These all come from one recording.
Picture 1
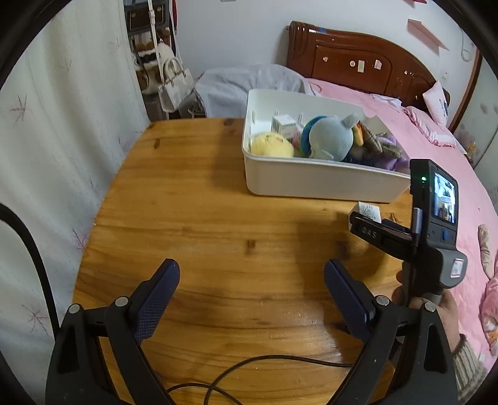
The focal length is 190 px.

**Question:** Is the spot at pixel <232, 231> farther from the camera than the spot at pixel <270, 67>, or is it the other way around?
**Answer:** the spot at pixel <270, 67>

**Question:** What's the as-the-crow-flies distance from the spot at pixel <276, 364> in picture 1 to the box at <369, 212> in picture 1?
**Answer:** 24 cm

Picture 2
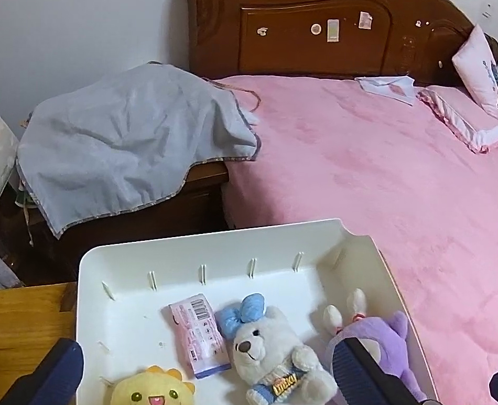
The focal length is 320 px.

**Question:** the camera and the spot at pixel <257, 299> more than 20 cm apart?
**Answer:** yes

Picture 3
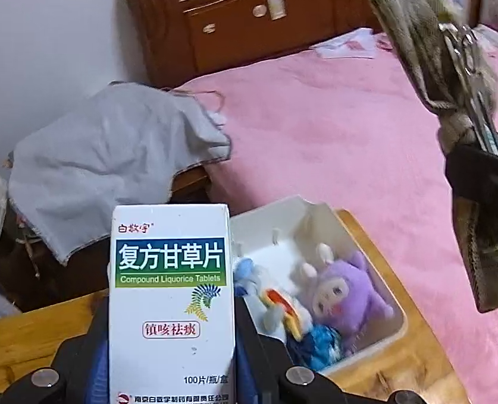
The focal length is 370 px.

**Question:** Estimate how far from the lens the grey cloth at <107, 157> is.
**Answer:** 84 cm

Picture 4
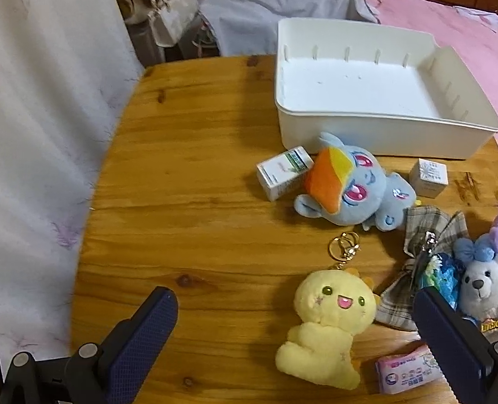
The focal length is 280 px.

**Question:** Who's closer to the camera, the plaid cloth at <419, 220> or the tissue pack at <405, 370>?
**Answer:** the tissue pack

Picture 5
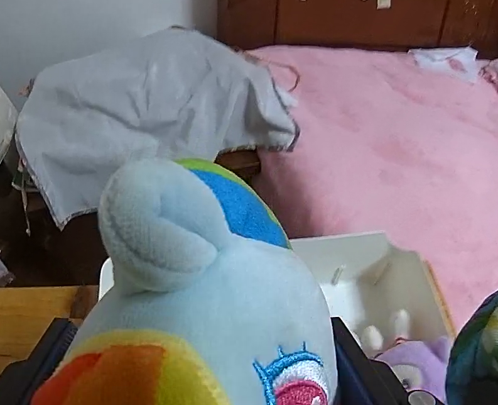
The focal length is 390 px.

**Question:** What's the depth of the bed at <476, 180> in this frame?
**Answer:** 77 cm

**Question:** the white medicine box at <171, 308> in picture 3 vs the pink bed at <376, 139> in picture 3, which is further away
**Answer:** the pink bed

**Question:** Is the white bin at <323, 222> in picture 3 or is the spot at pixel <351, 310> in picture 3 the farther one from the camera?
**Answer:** the white bin at <323, 222> in picture 3

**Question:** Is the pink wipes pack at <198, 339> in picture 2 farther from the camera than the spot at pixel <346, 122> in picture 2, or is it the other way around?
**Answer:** the spot at pixel <346, 122> in picture 2

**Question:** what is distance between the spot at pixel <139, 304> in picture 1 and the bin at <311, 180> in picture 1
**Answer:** 25 cm

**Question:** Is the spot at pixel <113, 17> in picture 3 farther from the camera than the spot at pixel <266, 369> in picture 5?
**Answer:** yes

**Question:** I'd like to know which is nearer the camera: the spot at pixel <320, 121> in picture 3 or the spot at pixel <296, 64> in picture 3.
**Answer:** the spot at pixel <320, 121> in picture 3

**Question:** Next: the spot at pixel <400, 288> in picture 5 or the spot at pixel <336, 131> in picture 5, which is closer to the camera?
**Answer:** the spot at pixel <400, 288> in picture 5

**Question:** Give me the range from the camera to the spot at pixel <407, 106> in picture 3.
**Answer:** 106 cm

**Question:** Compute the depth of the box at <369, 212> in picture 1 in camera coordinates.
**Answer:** 24 cm

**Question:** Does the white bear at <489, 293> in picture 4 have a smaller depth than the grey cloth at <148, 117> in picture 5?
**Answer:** yes

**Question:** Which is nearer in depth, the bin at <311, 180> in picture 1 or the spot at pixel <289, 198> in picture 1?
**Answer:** the bin at <311, 180> in picture 1

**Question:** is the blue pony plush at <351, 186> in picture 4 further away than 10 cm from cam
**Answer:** yes

